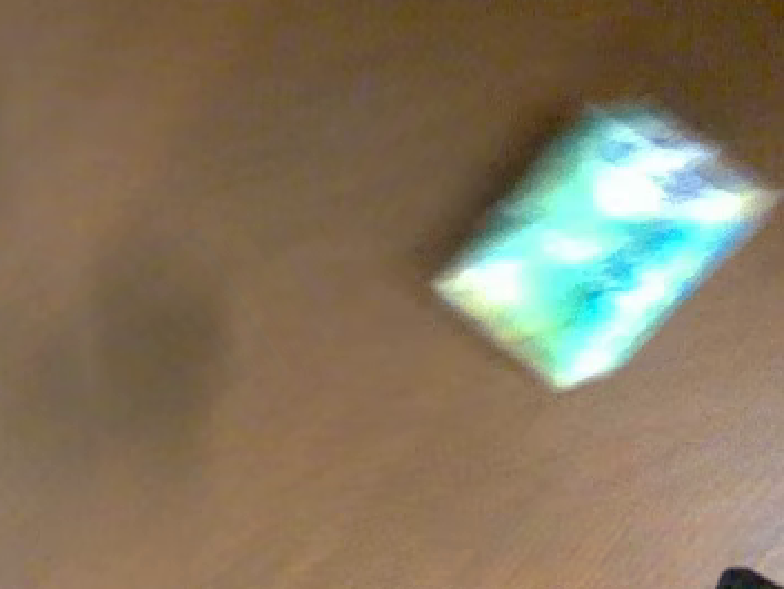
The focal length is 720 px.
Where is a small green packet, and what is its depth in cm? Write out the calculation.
Position in the image: (634, 210)
Edges: (528, 175), (678, 304)
Apparent size = √((678 - 528)² + (304 - 175)²) = 198 px
Physical size ≈ 6.2 cm
Depth = focal length × physical size / apparent size = 720 × 6.2 / 198 = 22.5 cm
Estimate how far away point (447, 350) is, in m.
0.246
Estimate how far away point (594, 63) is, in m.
0.239
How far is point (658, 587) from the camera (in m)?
0.228
